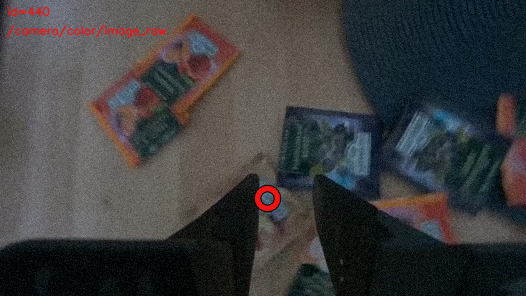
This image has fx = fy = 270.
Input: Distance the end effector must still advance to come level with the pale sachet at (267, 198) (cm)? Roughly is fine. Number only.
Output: 8
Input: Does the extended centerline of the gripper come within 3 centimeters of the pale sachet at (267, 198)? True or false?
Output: False
